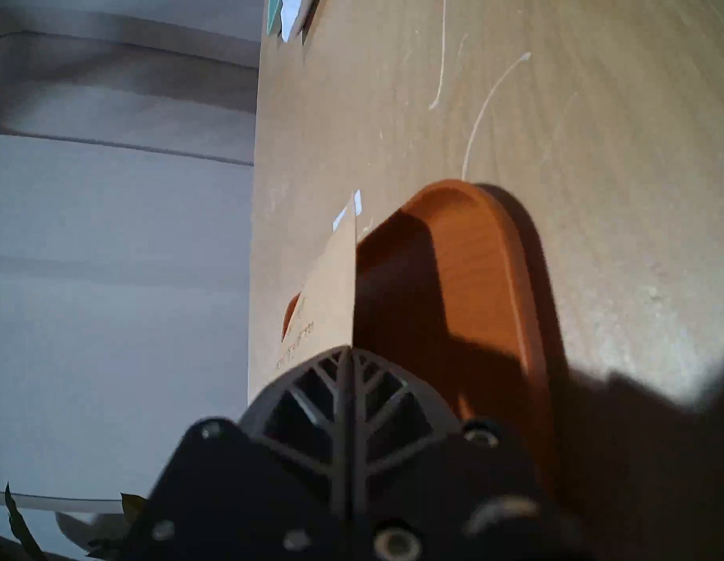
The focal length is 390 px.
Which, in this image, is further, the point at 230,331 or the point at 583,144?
the point at 230,331

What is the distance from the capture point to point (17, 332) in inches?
47.97

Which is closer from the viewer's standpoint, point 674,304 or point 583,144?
point 674,304

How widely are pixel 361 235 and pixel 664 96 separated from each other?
160mm

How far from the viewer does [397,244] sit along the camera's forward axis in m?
0.171

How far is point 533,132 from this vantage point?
4.29 inches

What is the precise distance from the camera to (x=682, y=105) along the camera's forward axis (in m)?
0.070

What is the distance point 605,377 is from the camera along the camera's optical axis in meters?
0.087

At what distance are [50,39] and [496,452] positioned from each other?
2557mm

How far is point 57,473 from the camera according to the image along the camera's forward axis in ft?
3.762

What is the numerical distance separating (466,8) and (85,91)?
2.155 meters

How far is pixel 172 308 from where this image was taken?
1.483 m

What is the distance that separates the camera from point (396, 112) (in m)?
0.187

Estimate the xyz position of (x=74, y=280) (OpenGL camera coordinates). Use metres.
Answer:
(-1.094, -0.014, -1.350)

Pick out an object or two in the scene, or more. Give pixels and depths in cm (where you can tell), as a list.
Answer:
- tray (471, 283): 12.7 cm
- envelope (327, 294)

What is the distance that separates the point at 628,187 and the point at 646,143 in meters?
0.011

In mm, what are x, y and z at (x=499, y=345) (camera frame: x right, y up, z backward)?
(41, -20, -115)

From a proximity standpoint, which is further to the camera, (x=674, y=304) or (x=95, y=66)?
(x=95, y=66)
